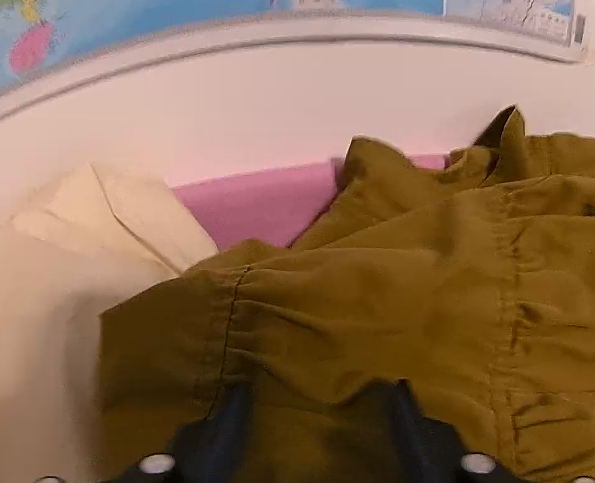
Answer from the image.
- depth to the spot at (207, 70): 223 mm.
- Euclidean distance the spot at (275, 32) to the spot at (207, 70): 49 mm.
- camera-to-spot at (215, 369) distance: 108 mm.
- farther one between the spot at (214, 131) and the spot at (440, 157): The spot at (440, 157).
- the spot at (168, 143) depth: 246 mm.
